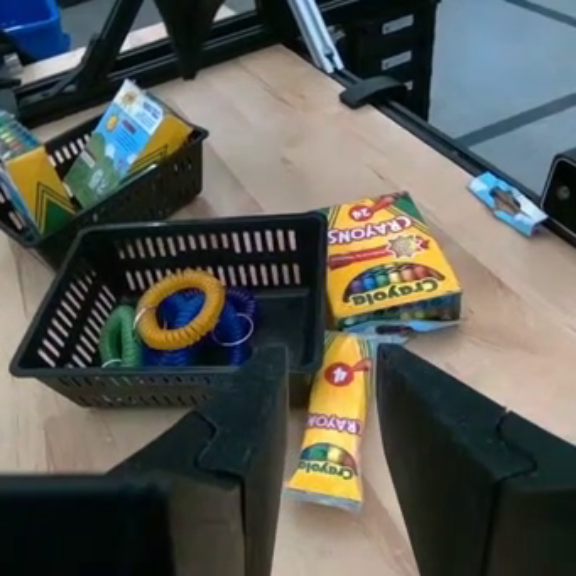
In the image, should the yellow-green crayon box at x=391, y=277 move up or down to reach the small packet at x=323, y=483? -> down
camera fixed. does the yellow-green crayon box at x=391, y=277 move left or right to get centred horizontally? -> left
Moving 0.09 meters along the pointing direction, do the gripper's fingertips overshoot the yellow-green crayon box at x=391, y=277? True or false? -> false
